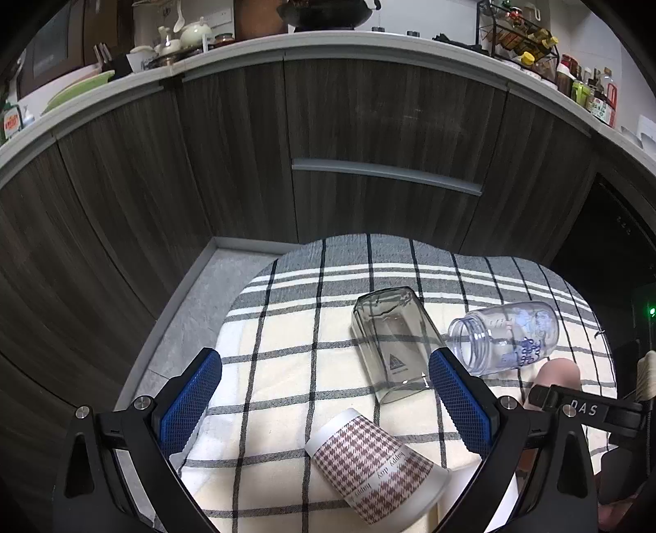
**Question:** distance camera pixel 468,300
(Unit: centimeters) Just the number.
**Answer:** 28.2

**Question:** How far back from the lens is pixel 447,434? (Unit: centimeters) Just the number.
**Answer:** 18.0

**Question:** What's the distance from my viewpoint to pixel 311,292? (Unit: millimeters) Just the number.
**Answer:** 295

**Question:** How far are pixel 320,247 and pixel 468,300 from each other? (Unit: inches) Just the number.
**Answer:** 8.3

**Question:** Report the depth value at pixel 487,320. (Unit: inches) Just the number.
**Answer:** 7.6

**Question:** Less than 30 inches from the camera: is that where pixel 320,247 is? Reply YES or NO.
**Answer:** YES

